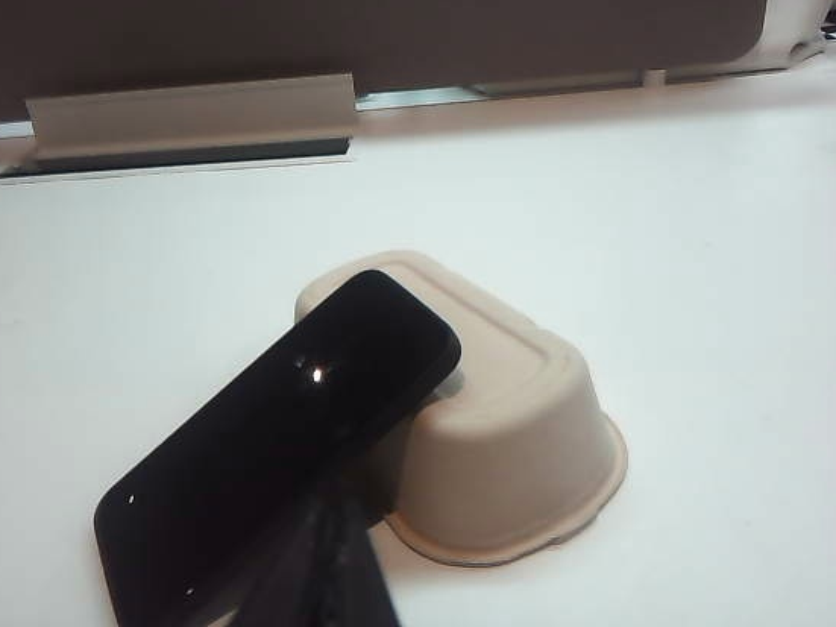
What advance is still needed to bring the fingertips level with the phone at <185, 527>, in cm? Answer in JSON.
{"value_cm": 11}
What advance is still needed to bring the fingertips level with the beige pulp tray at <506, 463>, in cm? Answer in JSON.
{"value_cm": 12}
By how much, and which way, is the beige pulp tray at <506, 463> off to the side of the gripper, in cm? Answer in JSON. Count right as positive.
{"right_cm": 5}
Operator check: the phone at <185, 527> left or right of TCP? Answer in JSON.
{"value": "left"}
